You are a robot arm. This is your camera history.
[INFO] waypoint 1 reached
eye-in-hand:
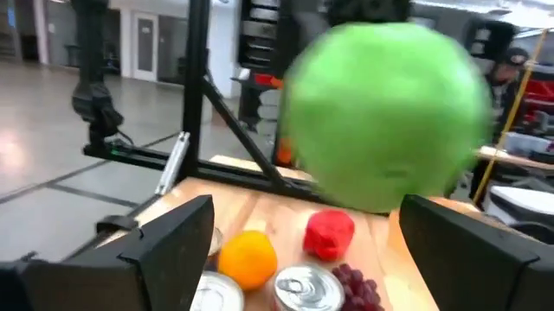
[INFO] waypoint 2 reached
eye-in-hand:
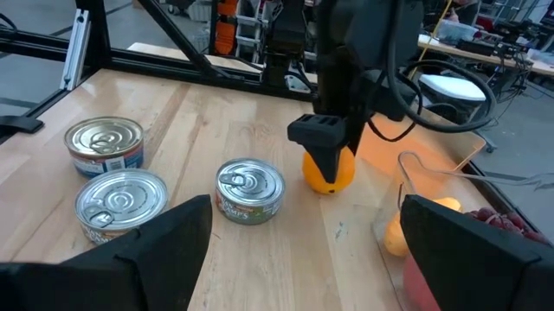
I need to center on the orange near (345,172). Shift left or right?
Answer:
Right
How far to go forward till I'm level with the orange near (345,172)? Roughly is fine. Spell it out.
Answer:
Two hundred forty-nine millimetres
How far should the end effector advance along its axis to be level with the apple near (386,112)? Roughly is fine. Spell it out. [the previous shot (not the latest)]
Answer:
Seven millimetres
